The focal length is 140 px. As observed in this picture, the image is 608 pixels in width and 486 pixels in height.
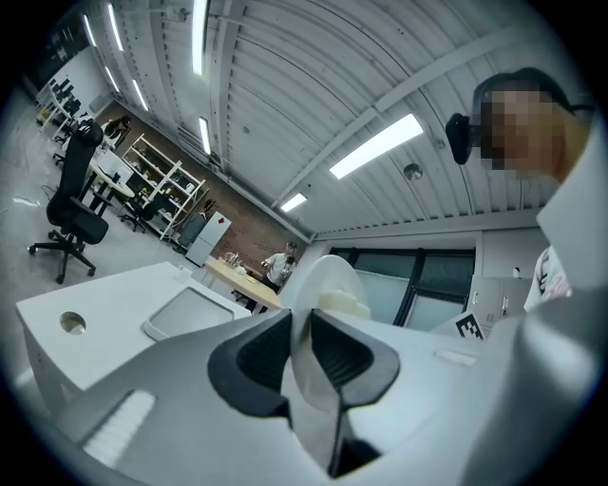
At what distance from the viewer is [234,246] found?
3961mm

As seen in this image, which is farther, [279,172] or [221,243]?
[221,243]

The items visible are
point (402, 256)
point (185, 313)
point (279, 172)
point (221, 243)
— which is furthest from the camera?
point (221, 243)

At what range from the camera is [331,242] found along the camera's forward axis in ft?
12.935

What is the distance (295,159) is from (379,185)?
1.450 m

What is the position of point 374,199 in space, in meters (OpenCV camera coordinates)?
(1.160, -0.697, 2.142)

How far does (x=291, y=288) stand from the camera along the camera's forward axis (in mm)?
4155

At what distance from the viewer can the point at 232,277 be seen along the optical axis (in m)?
1.383

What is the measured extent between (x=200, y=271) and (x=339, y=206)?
11.421 ft

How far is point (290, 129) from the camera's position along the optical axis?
5.788ft

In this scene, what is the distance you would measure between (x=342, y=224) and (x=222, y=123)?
3.358 m

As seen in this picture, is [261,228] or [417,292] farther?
[261,228]

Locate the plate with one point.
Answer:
(328,280)

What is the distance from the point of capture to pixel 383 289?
2.348 meters

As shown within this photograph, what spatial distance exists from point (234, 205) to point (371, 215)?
3.700 metres

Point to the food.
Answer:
(344, 305)

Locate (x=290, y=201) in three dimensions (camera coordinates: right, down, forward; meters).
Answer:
(-0.279, -0.872, 2.978)

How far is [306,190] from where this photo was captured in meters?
2.959

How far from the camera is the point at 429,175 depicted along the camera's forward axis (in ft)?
4.132
